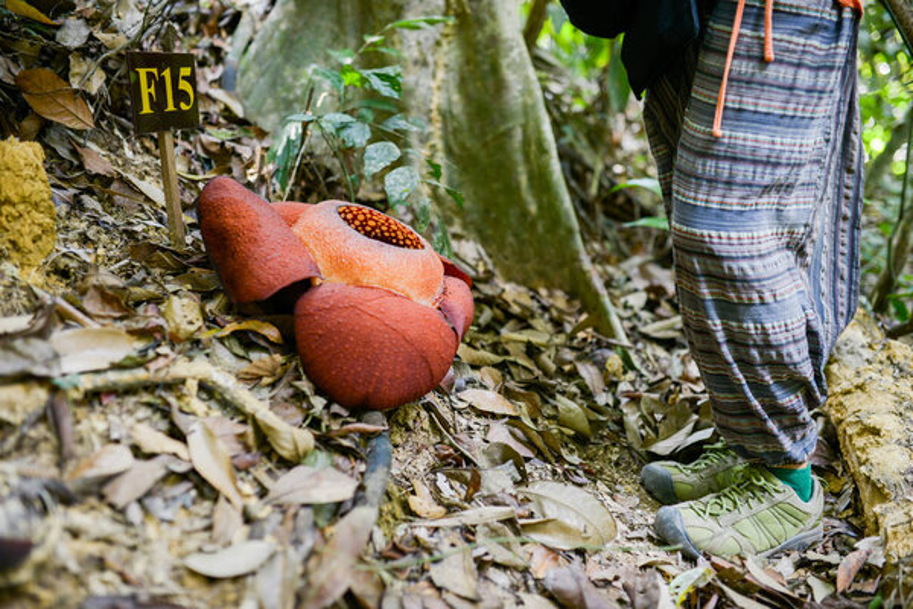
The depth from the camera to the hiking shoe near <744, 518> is 1.5 m.
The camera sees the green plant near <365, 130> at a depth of 1.7 m.
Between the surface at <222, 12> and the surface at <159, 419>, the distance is 1.3 m.
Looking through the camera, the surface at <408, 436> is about 1.4 m away.
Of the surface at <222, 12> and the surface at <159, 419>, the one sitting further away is the surface at <222, 12>.
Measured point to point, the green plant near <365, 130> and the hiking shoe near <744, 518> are 1.0 m apart.
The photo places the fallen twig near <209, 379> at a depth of 1.2 m.
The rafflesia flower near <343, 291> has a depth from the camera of 1.3 m.
